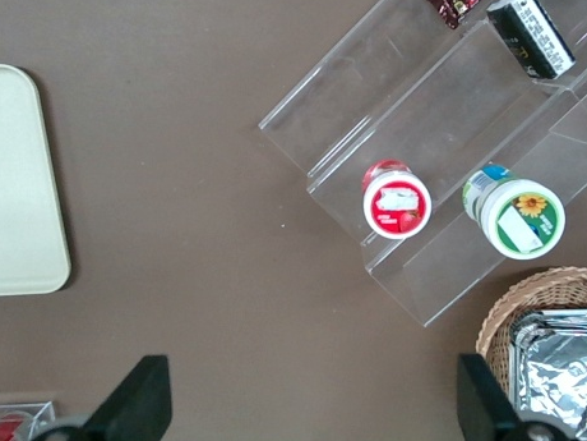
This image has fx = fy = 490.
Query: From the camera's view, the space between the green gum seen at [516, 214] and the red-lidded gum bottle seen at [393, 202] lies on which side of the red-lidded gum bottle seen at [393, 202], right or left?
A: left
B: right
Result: B
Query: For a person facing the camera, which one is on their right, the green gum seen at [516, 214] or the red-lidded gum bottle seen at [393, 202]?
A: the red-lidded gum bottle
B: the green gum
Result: A
